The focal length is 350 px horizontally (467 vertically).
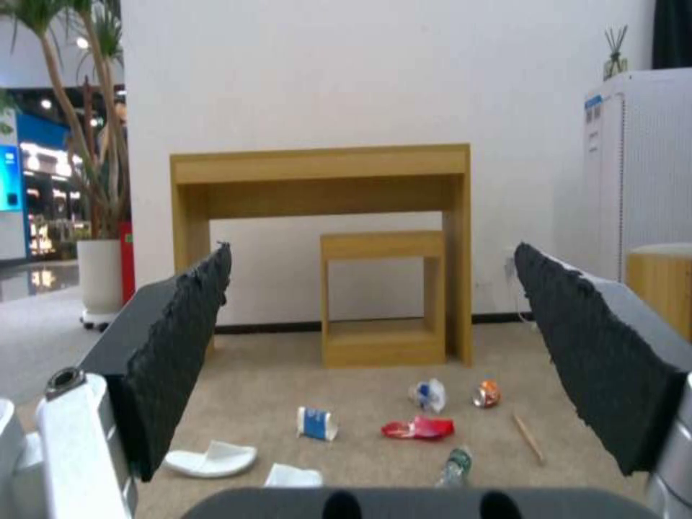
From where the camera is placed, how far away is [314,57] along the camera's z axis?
7.032 feet

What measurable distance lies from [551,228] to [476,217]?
489 millimetres

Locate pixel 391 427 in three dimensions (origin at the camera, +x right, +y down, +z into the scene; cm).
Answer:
(14.1, 40.4, 111.4)

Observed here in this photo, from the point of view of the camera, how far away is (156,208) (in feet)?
7.154

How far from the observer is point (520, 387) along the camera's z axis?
1.406 metres

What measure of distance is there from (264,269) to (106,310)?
3.745 feet

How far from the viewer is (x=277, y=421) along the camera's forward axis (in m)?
1.229

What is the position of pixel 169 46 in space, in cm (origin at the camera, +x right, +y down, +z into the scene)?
(-108.4, -97.5, 212.9)

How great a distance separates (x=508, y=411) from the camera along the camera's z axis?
123.1 centimetres

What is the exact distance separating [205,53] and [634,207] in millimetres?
2421

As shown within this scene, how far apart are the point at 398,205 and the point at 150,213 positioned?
1.539 meters

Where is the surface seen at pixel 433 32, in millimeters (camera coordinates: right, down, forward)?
(535, -1045, 2146)

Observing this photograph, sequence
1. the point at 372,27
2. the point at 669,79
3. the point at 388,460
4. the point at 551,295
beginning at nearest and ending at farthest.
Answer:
the point at 551,295
the point at 388,460
the point at 669,79
the point at 372,27

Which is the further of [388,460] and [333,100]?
[333,100]

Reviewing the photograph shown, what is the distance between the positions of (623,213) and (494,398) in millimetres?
1063

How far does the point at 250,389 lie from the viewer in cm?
147.2

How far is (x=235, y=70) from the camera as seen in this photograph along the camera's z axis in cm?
214.3

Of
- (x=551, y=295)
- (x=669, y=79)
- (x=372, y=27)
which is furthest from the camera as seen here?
(x=372, y=27)

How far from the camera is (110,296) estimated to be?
2.365m

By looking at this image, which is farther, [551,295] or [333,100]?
[333,100]

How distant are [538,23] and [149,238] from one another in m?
2.626

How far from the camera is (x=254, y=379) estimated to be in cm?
156.5

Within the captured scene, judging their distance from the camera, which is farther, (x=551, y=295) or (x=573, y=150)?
(x=573, y=150)
